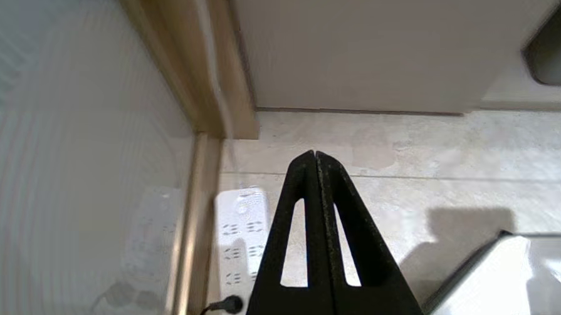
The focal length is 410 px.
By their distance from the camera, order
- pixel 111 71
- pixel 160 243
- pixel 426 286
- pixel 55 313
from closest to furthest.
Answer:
1. pixel 55 313
2. pixel 111 71
3. pixel 160 243
4. pixel 426 286

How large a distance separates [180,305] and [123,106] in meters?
0.33

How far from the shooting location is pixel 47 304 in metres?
0.31

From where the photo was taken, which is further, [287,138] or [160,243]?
[287,138]

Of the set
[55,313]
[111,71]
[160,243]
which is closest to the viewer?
[55,313]

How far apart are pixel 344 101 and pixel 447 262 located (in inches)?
13.41

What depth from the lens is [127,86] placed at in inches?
17.07

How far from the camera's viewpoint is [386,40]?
60.0cm

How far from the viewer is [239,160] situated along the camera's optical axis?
797 millimetres

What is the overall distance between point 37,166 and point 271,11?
1.215 feet

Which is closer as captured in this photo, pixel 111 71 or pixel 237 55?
pixel 111 71

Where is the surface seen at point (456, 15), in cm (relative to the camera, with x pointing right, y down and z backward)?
(22.8, -18.5, -54.6)

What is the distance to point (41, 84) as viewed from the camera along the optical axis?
0.969ft

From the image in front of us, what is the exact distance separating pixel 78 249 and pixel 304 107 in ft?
1.76

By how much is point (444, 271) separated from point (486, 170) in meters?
0.21

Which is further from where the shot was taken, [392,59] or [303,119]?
[303,119]

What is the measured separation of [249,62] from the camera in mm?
674

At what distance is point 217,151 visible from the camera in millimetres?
775

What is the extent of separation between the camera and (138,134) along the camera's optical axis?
0.46 meters

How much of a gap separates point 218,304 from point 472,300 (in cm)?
39.7

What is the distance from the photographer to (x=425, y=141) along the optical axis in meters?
0.79

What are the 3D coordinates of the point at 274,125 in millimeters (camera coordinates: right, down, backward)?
(-13, -63, -817)

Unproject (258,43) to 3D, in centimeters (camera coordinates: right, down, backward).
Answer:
(-3.4, -17.0, -62.6)
